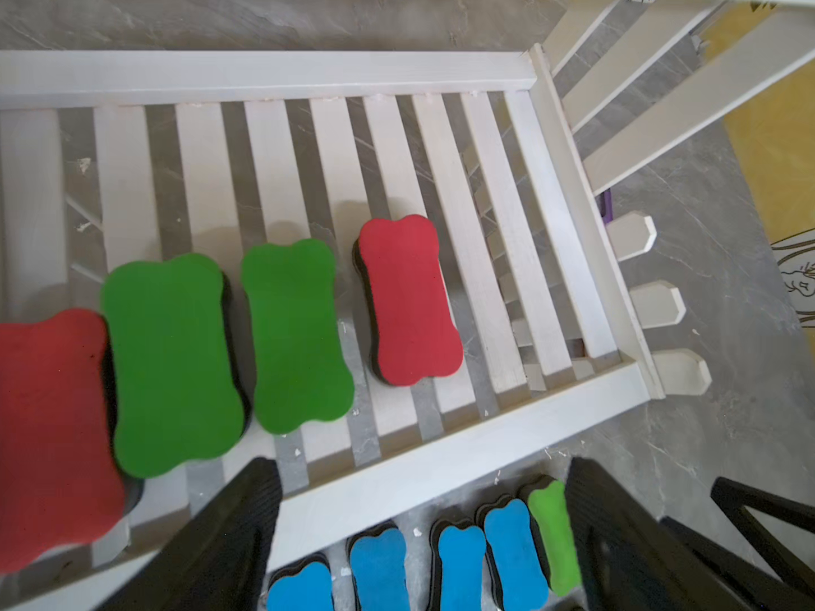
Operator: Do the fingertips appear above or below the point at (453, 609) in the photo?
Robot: above
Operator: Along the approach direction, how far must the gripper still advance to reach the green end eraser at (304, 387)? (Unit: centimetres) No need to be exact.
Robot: about 5 centimetres
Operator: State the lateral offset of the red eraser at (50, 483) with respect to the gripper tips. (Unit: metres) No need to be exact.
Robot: left by 0.11 metres
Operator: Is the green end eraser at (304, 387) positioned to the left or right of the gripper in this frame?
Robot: left
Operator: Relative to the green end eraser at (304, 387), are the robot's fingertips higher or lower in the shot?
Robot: lower
